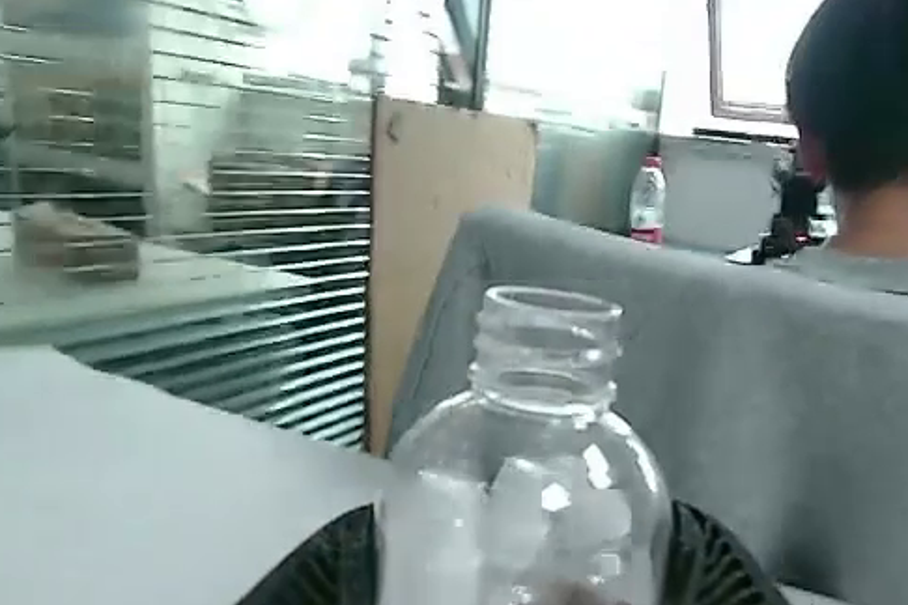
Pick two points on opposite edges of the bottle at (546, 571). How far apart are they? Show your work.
True size ≈ 4.1 cm
Edge pixels: (382, 563), (660, 578)
Apparent size = √((660 − 382)² + (578 − 563)²) = 278 px
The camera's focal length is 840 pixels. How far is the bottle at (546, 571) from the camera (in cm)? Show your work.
Distance = focal length × true size / apparent size = 840 × 4.1 / 278 = 12.4 cm
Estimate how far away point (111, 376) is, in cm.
72.8
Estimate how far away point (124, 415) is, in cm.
64.9
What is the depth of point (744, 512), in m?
0.48
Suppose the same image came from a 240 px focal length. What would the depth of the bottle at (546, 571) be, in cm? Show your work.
Distance = focal length × true size / apparent size = 240 × 4.1 / 278 = 3.5 cm
